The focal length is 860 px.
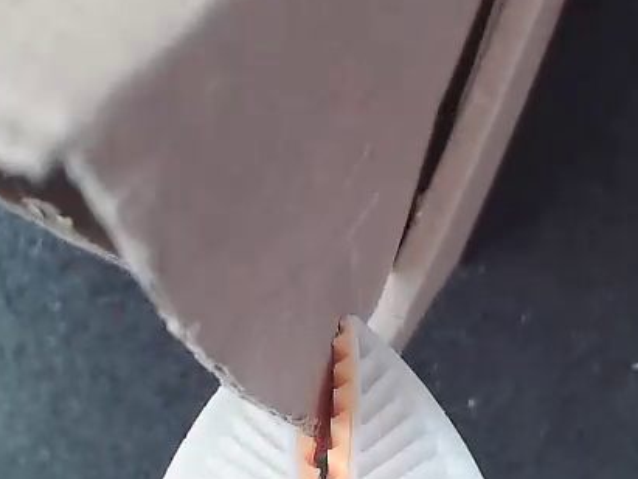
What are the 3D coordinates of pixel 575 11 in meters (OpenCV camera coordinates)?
(0.068, -0.060, 0.210)

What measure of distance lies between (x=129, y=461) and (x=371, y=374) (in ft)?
0.60

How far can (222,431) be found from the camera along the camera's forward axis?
0.394 feet

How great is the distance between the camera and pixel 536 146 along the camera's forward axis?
0.22m

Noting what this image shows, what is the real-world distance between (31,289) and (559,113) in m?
0.18

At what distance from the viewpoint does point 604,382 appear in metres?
0.23

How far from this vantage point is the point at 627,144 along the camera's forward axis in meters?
0.21

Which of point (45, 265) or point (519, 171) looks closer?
point (519, 171)

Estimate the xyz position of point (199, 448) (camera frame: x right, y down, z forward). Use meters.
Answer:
(-0.017, 0.030, 0.117)

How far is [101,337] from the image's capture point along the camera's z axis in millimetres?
278

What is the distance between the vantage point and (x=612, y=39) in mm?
208

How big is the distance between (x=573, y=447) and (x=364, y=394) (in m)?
0.13

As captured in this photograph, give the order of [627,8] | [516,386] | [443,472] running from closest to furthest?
[443,472], [627,8], [516,386]

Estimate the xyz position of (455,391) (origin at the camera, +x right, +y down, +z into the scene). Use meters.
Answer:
(0.039, 0.044, 0.241)

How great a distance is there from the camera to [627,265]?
218 millimetres

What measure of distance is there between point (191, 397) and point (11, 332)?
0.248 ft

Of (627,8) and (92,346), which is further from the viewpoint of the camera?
(92,346)

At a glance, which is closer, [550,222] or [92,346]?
[550,222]

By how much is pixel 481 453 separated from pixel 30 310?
0.16 m

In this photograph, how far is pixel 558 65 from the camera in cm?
21.4

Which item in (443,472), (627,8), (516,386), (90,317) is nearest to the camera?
(443,472)

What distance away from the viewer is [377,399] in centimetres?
12.5

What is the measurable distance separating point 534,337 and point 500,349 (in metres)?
0.01
